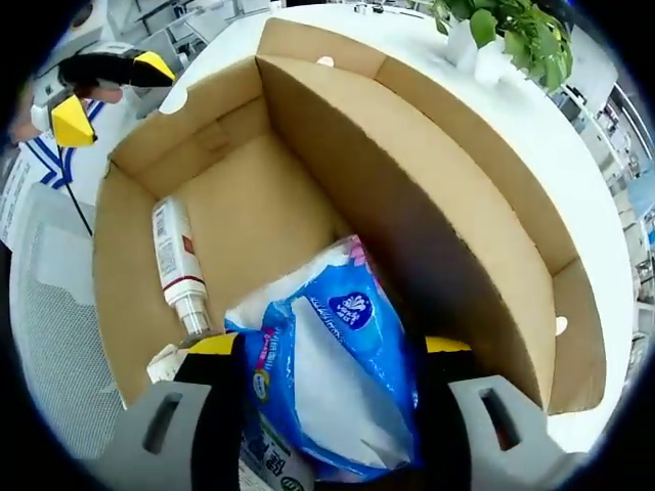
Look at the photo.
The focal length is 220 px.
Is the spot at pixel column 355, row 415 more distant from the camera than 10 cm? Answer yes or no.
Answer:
no
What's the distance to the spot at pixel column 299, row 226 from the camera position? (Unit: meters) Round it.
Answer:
0.16
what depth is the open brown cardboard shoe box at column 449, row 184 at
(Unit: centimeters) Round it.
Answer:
8
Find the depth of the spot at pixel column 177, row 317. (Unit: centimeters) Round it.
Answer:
12
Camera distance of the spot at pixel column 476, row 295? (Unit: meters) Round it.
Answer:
0.06
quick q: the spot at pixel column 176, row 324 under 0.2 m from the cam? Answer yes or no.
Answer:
yes
